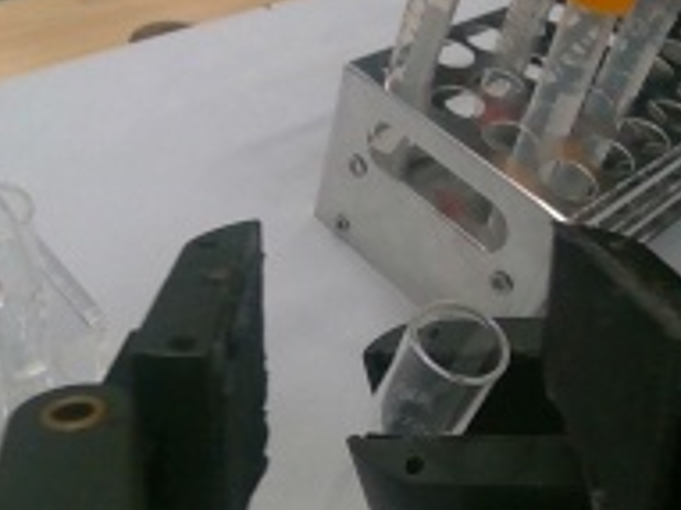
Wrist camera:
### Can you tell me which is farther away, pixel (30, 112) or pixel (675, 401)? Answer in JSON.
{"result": "pixel (30, 112)"}

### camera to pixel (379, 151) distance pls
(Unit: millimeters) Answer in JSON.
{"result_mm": 286}

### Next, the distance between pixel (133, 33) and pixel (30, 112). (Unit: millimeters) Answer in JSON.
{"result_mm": 116}

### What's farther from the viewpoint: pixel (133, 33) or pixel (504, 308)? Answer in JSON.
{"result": "pixel (133, 33)"}

